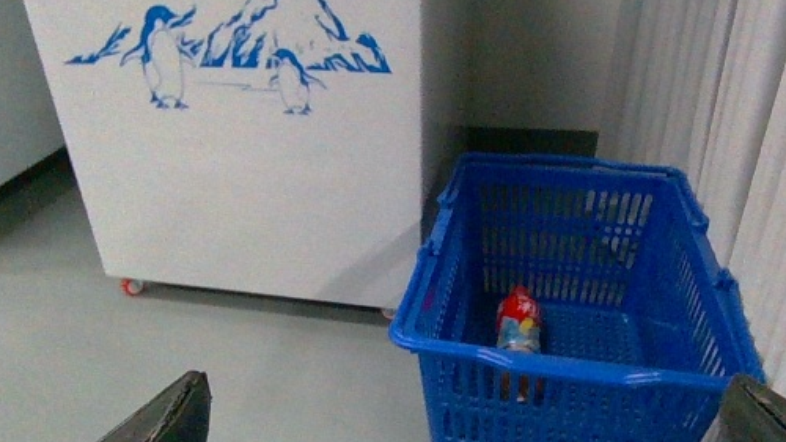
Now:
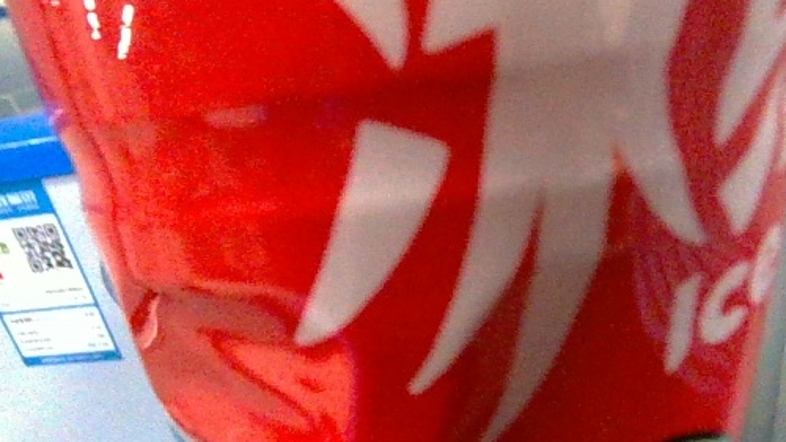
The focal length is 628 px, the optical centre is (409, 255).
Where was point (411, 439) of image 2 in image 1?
out of view
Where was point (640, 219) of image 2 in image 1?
out of view
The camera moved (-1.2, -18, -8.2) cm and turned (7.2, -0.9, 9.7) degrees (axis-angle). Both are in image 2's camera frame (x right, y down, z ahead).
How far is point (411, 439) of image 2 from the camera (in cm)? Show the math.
In image 1: out of view, so can't triangulate
Estimated depth: about 6.2 cm
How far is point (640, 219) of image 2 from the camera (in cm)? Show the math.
In image 1: out of view, so can't triangulate
Estimated depth: about 6.5 cm
